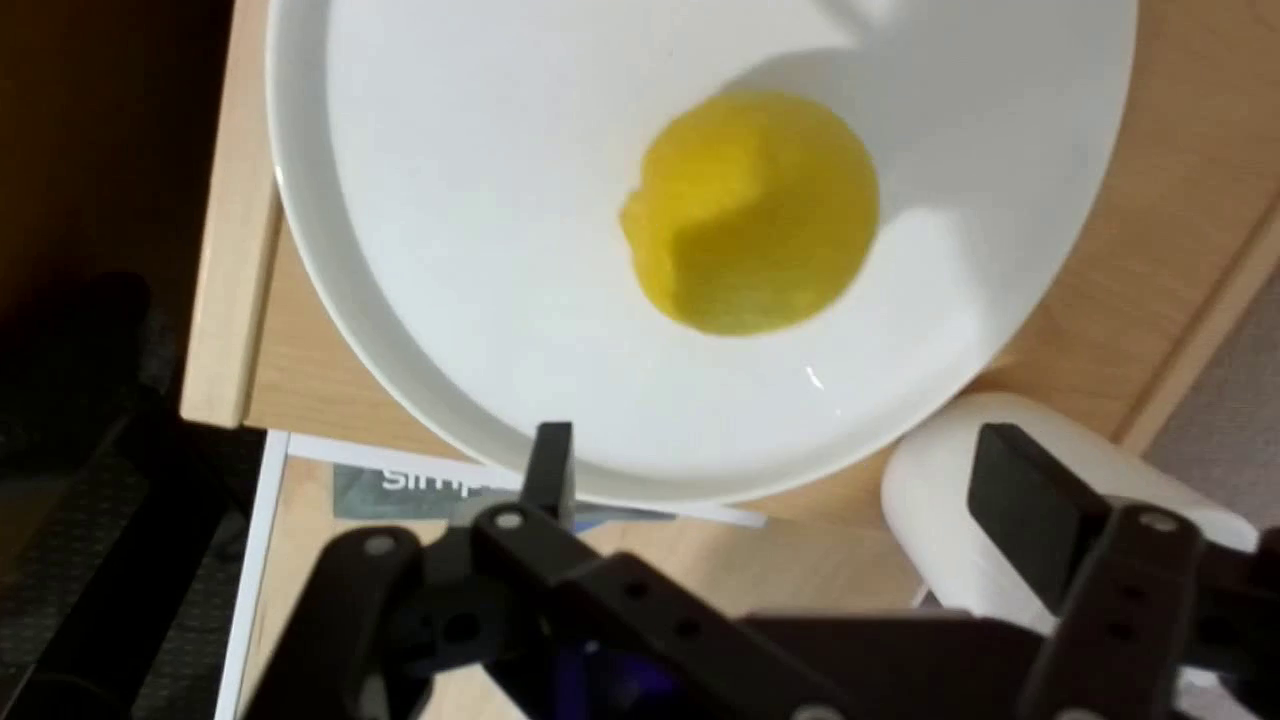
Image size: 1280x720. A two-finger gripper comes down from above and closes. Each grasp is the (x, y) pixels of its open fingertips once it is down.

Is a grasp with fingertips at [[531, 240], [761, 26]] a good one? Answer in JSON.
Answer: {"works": false, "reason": "slips"}

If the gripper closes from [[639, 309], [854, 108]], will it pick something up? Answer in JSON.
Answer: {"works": true}

